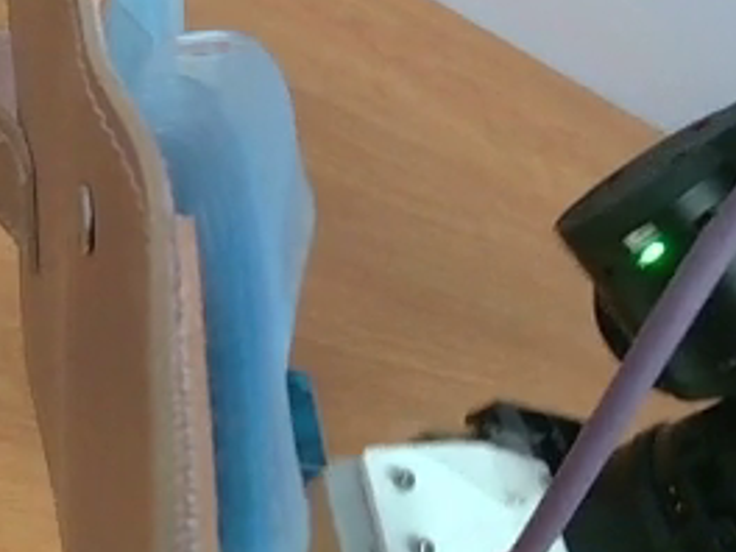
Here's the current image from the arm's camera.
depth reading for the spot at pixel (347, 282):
0.580 meters.
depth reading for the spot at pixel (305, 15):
0.668 meters.
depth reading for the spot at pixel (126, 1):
0.125 meters.
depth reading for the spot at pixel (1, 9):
0.481 meters.
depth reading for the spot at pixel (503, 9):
0.829 meters.
